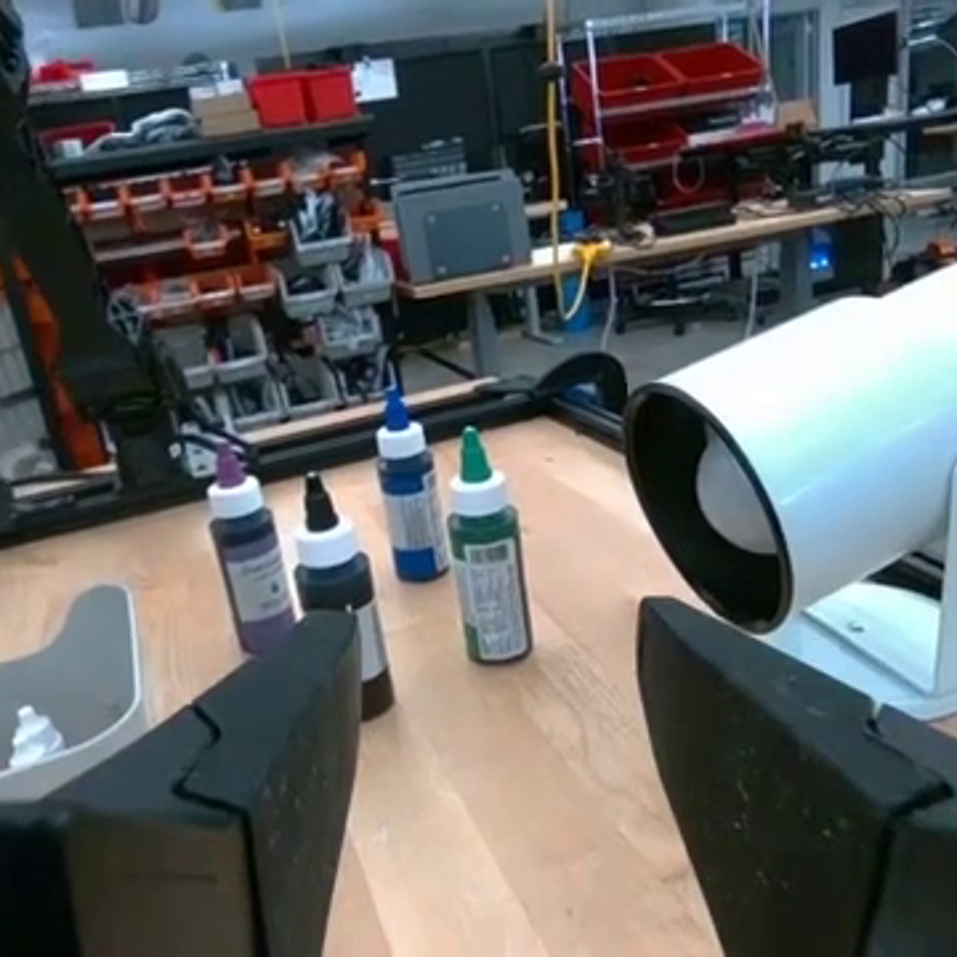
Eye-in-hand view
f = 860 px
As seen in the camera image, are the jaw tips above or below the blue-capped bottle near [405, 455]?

Below

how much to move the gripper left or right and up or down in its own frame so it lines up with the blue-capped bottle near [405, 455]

Left: 2.0 cm and down: 11.0 cm

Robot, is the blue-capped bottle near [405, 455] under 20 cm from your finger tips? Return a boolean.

False

